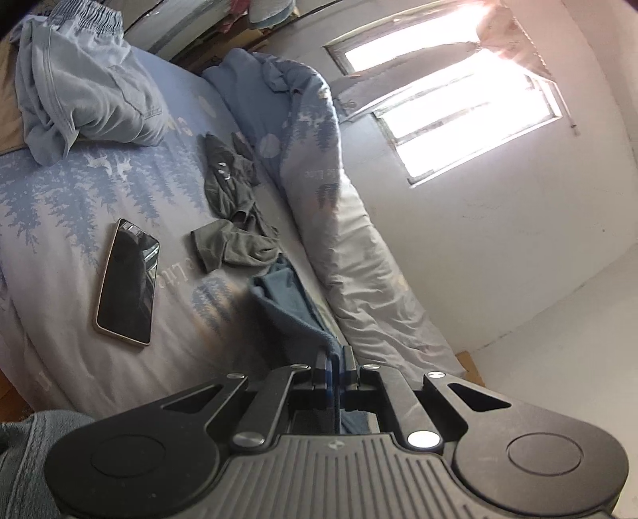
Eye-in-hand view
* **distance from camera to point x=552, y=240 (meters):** 1.5
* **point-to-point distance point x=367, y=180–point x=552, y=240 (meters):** 1.2
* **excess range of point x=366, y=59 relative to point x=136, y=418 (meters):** 1.3
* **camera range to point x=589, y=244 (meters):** 1.5
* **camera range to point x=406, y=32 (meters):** 1.2
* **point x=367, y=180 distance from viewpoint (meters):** 1.5
